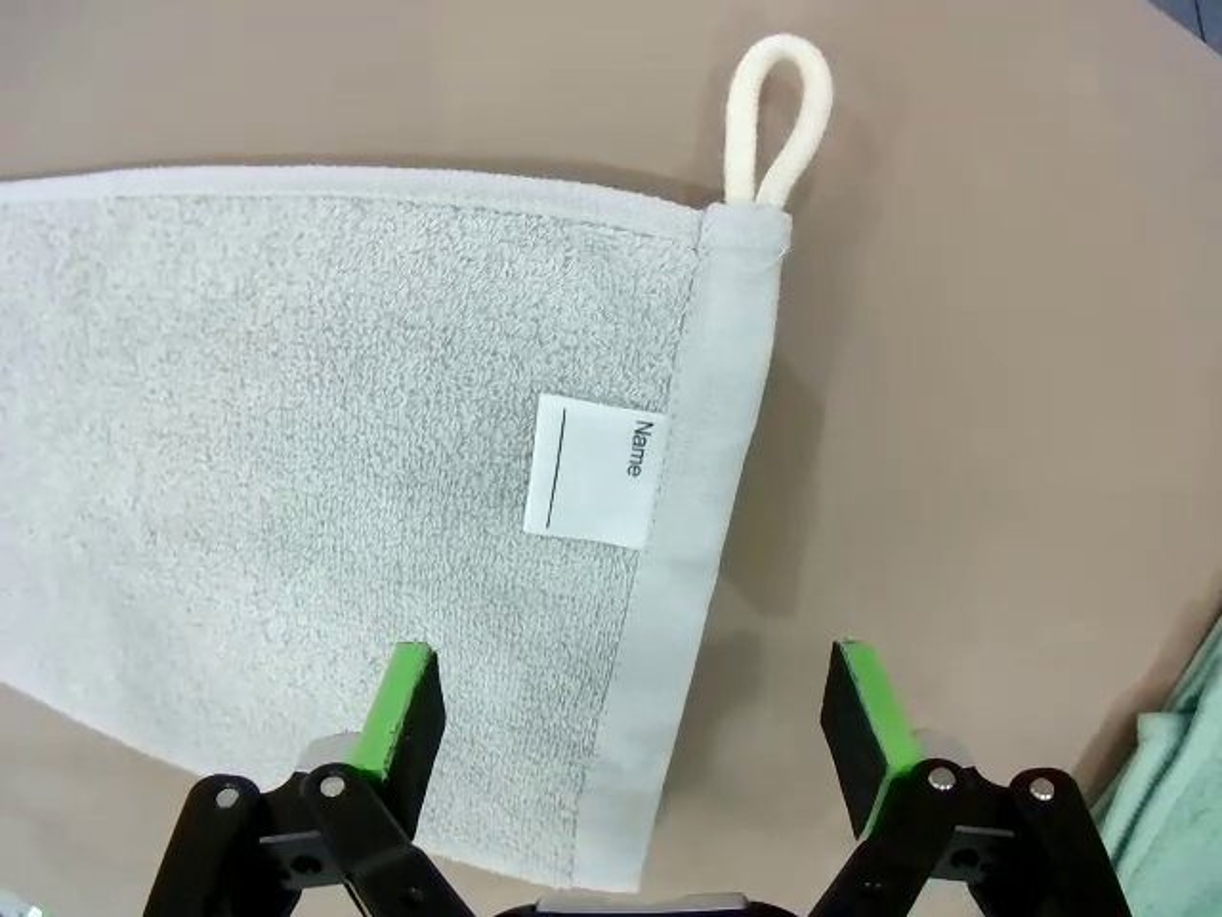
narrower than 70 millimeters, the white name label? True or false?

True.

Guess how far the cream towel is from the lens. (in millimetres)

153

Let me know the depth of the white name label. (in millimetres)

153

